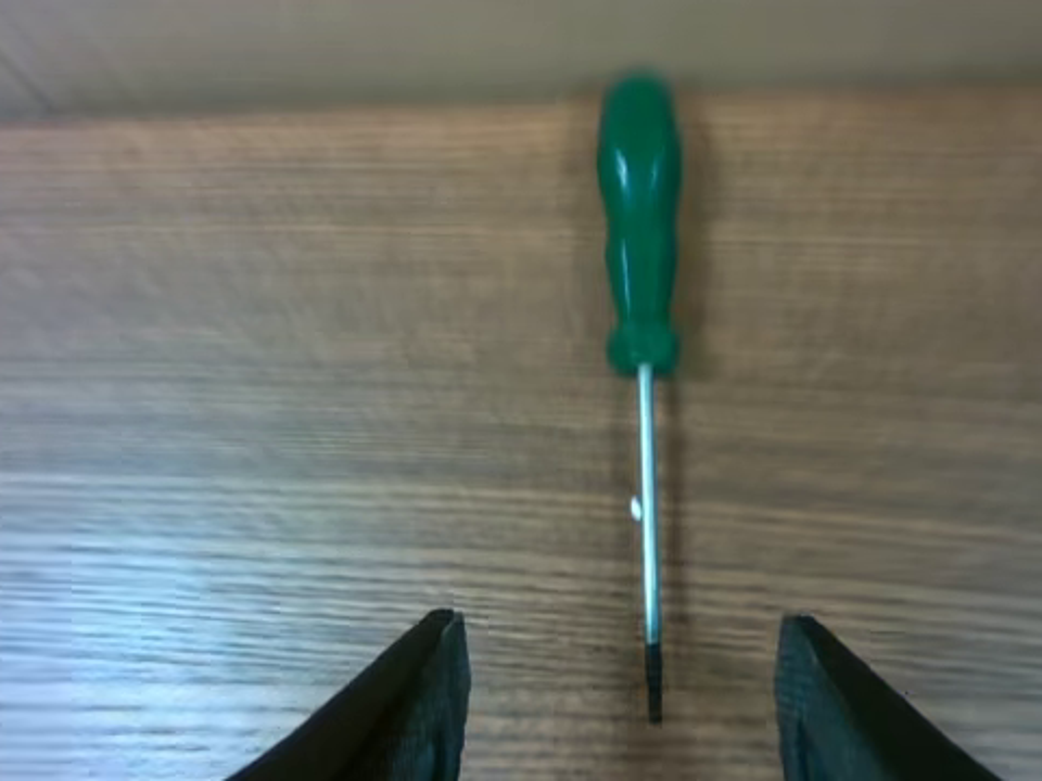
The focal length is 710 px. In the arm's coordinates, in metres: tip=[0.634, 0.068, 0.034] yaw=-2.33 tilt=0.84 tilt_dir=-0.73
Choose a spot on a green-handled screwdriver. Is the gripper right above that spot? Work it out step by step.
Green-handled screwdriver: pixel (643, 326)
Going straight down, the gripper lands at: (626, 659)
Offset right in the picture ≈ 0.003 m
Offset up in the picture ≈ 0.064 m
Picture right, in the arm's axes = (cos(yaw), sin(yaw)) = (cos(-2.33), sin(-2.33)) = (-0.688, -0.725)
Picture up, in the arm's axes = (-sin(yaw), cos(yaw)) = (0.725, -0.688)
Move = offset right · picture right + offset up · picture up = 0.003 · (-0.688, -0.725) + 0.064 · (0.725, -0.688) = (0.044, -0.046) m
New position = tip + move = (0.634, 0.068) + (0.044, -0.046) = (0.678, 0.022) m
Length of the move = √(0.044² + (-0.046)²) = 0.064 m
Lined up (within 0.02 m)? 0.064 ≥ 0.02, so no
